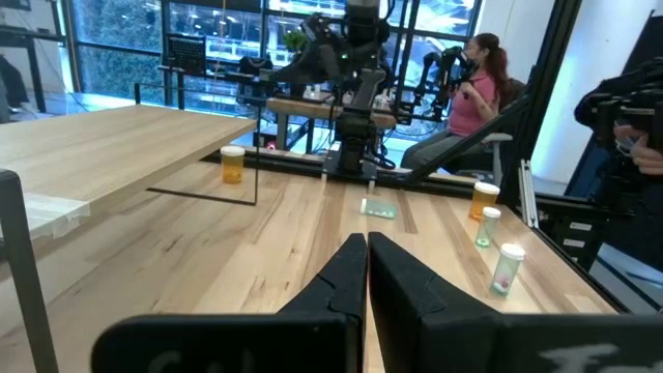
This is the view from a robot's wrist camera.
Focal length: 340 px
claw alignment to the white cap at (512, 250) = 20.5cm right, 15.3cm down.
TCP to the white cap at (512, 250) along tool axis = 26.2cm.
